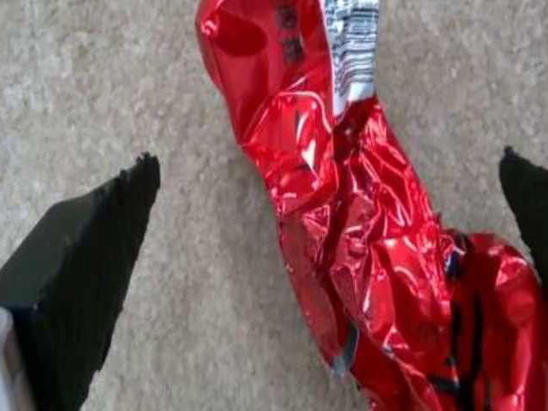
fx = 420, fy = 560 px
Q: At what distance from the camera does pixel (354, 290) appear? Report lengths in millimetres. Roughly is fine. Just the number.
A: 98
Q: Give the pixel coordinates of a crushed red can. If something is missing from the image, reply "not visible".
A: (365, 241)
